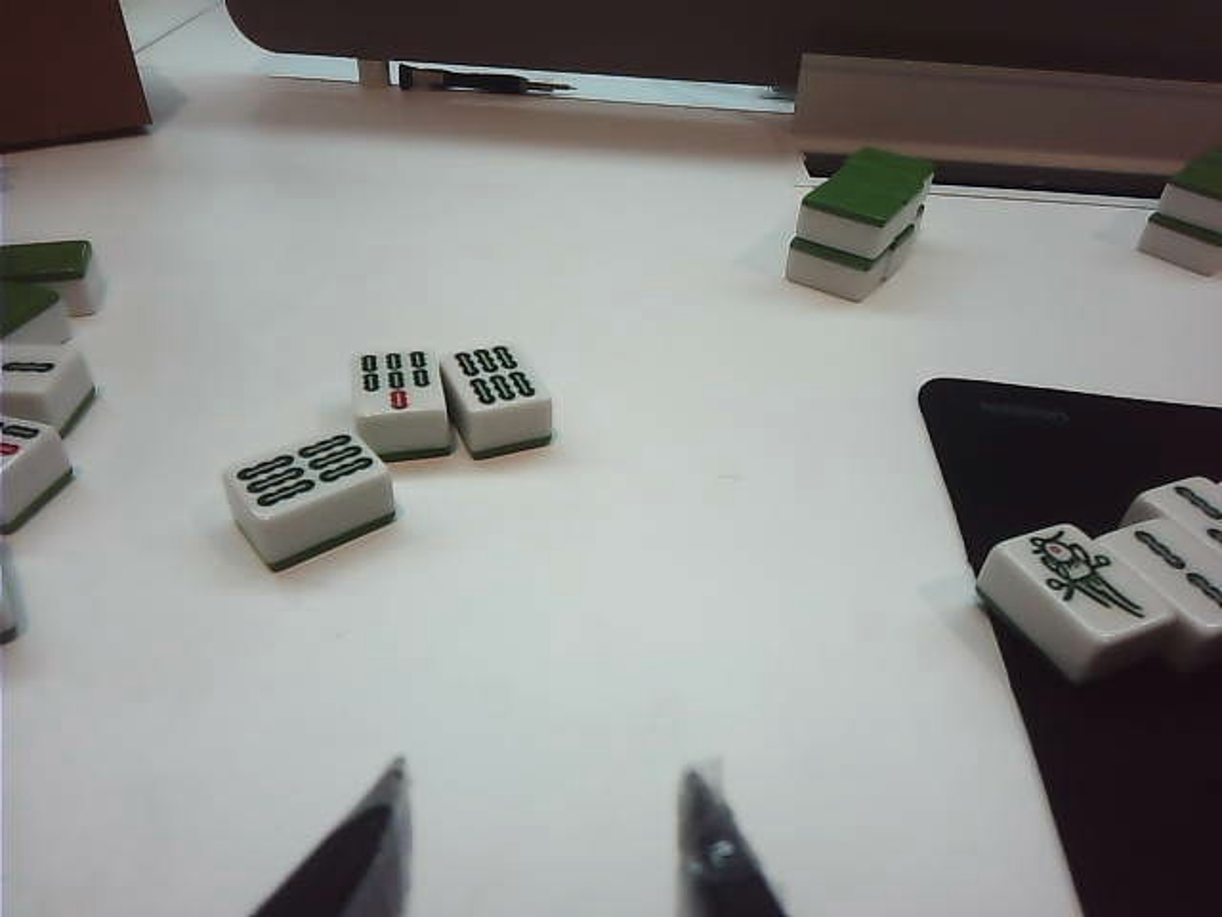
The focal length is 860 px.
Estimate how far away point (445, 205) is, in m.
0.536
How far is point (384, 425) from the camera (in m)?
0.321
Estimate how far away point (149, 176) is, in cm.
54.7
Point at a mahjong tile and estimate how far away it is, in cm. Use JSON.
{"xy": [302, 497], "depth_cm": 28.1}
